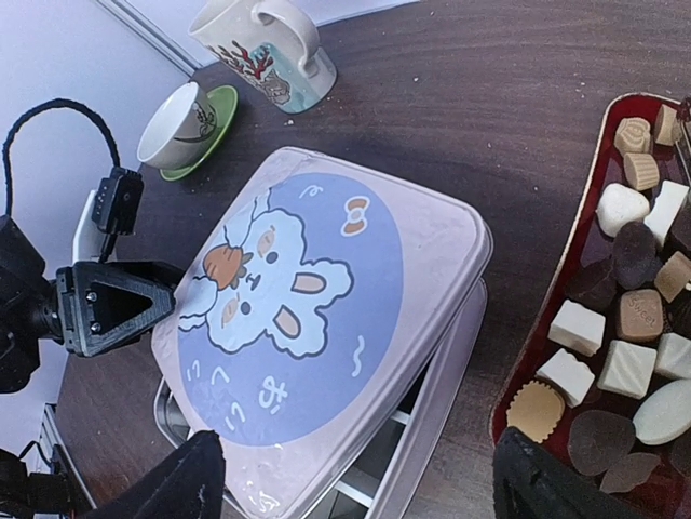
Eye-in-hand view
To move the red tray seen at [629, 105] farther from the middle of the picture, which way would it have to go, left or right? right
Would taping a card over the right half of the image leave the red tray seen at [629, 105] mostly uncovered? no
